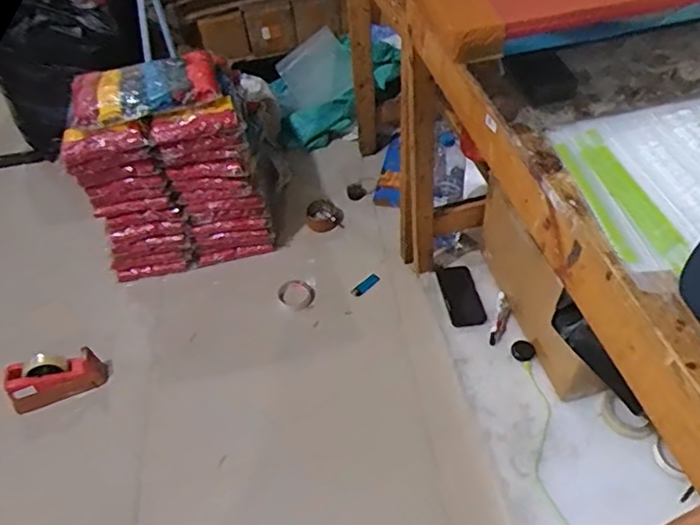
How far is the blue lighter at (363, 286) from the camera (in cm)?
149.9
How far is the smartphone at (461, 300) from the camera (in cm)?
139.7
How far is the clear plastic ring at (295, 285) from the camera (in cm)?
149.6
